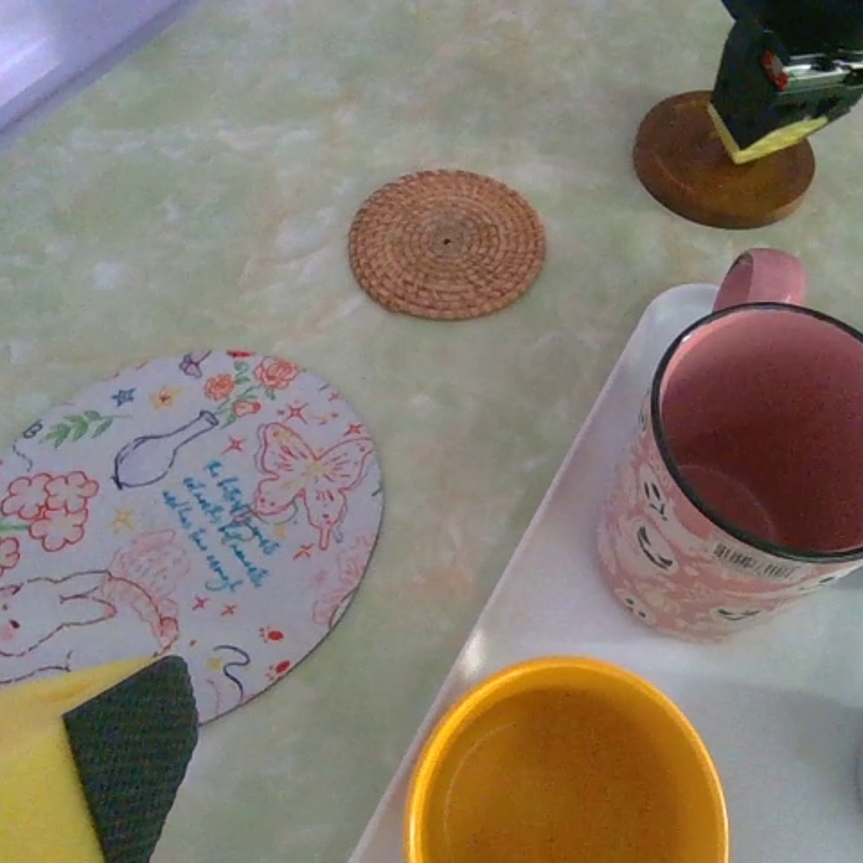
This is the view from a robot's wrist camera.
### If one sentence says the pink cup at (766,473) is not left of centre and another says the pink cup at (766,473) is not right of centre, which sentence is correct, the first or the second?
the first

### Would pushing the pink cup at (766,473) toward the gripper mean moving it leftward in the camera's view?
yes

